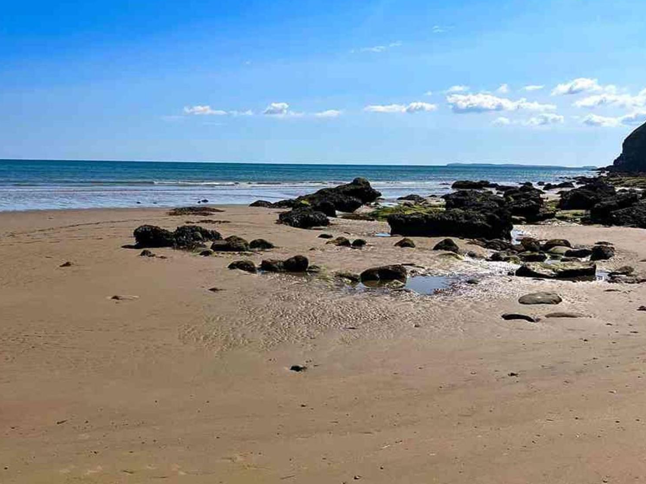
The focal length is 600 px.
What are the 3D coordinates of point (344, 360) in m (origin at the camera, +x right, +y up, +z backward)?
(0.29, -1.62, -8.27)

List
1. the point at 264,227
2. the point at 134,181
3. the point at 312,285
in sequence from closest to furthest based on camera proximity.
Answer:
the point at 312,285 → the point at 264,227 → the point at 134,181

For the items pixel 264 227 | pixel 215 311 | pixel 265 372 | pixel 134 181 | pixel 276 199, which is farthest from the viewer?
pixel 134 181

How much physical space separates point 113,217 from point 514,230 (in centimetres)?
1874

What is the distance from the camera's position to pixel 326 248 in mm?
19356

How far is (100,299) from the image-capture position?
38.0 ft

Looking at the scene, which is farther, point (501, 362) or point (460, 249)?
point (460, 249)

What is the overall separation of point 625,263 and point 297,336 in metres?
11.3

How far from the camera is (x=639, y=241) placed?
68.9 ft

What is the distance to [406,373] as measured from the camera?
7683 mm

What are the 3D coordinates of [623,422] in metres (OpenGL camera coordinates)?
(2.93, -1.76, -6.05)

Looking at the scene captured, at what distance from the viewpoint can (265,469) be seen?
5053mm

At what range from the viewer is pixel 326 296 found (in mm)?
12340

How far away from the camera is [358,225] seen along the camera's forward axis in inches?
1062

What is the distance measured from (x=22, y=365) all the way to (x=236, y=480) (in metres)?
4.37

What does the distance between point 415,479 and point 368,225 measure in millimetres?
22064

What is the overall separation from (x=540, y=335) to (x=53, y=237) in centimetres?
1715

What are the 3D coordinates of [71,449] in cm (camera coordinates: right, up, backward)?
(-227, -187, -540)

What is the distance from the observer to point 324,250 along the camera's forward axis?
61.6ft

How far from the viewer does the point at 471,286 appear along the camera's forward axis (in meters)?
13.5

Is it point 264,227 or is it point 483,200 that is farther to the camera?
point 483,200

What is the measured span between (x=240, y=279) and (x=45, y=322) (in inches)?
192

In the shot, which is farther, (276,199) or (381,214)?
(276,199)
